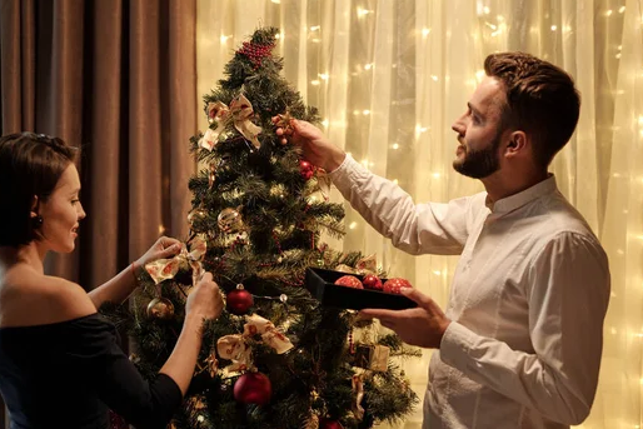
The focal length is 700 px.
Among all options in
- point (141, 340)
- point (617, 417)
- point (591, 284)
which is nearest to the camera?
point (591, 284)

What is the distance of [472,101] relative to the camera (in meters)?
1.84

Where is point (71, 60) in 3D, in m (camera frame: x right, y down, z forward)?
(-0.95, -0.59, 2.63)

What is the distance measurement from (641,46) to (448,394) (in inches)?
60.8

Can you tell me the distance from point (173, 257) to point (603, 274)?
45.3 inches

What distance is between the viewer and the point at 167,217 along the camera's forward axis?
273 cm

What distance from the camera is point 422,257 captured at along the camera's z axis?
2642mm

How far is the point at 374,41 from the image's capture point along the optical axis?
8.77 ft

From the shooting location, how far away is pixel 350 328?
189cm

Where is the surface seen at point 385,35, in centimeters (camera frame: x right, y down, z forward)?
(24, -68, 264)

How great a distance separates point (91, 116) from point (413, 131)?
1249mm

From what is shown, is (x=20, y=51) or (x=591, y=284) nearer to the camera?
(x=591, y=284)

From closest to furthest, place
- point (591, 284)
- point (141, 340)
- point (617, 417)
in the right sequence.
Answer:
point (591, 284) → point (141, 340) → point (617, 417)

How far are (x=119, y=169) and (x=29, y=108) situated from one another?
1.38 ft

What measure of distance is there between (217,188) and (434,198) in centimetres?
103

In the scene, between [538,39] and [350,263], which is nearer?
[350,263]

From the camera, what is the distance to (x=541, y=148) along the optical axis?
5.77 feet

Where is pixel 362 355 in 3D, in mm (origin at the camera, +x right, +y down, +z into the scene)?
(112, 391, 1926)

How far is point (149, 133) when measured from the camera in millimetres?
2627

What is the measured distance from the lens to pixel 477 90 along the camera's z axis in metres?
1.84

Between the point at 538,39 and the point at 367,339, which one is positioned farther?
the point at 538,39

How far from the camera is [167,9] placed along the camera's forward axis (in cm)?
270

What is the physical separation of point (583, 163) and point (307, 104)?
1.05 meters
